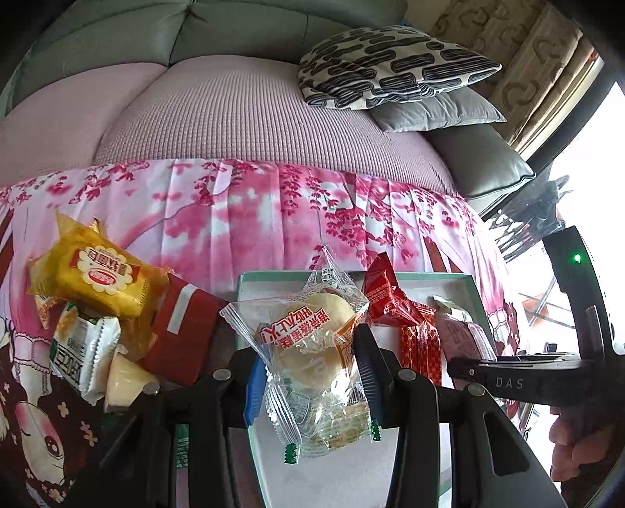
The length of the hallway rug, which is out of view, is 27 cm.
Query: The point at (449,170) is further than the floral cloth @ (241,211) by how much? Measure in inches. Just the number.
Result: 10.8
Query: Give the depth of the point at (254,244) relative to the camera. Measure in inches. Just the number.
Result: 8.6
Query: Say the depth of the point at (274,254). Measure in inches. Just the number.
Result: 8.7
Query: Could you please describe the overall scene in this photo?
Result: A black gripper reaches over a table covered with a pink floral cloth, where several packaged items lie in and around a shallow tray with a pale green rim. Behind the table is a sofa with pink seat covers and a few cushions, and bright light comes in from the right.
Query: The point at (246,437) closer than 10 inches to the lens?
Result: yep
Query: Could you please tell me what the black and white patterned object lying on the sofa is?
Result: A cushion
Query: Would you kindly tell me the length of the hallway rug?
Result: The hallway rug is 27 cm long.
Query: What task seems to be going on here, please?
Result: The gripper seems to be picking up or placing a packaged snack at the tray.
